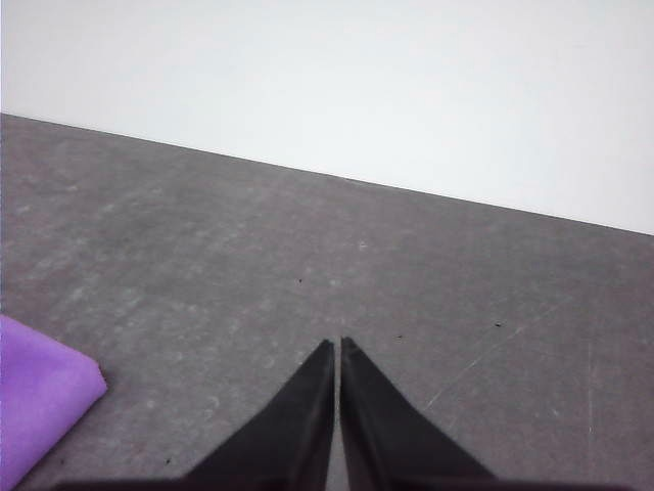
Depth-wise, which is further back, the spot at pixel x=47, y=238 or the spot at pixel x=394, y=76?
the spot at pixel x=394, y=76
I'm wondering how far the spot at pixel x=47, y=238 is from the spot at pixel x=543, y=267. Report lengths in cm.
about 62.2 centimetres
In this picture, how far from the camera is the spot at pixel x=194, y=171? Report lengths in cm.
about 74.2 centimetres
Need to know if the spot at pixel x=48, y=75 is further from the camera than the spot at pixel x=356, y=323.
yes
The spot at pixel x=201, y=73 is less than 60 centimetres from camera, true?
no
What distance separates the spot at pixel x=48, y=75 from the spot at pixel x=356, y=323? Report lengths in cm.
about 72.5 centimetres
